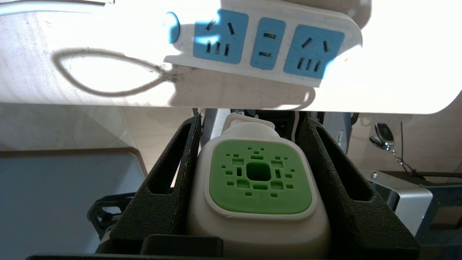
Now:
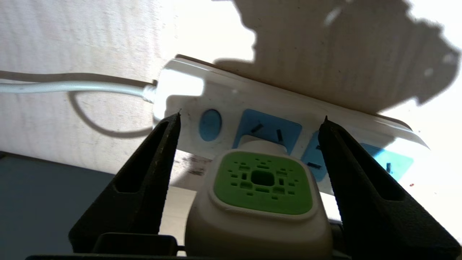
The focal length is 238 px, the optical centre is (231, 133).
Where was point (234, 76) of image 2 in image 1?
out of view
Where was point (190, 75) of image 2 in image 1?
out of view
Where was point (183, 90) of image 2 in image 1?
out of view
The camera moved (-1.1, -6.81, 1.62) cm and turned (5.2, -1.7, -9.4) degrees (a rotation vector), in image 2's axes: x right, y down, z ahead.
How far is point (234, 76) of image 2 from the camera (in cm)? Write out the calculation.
Same point in image 1: out of view, so can't triangulate
Estimated depth ≈ 15.1 cm
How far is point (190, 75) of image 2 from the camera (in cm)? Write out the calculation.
Same point in image 1: out of view, so can't triangulate
Estimated depth ≈ 13.8 cm
